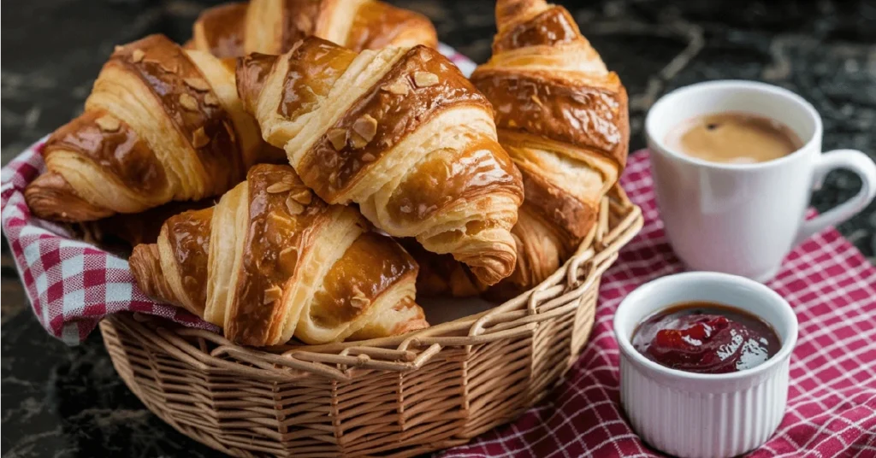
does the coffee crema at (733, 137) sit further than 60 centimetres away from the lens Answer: Yes
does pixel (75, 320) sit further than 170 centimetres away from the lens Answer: No
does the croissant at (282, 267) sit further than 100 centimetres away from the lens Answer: No
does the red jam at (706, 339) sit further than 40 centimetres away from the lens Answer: Yes
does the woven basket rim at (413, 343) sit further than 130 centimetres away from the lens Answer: No
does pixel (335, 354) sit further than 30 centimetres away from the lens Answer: Yes
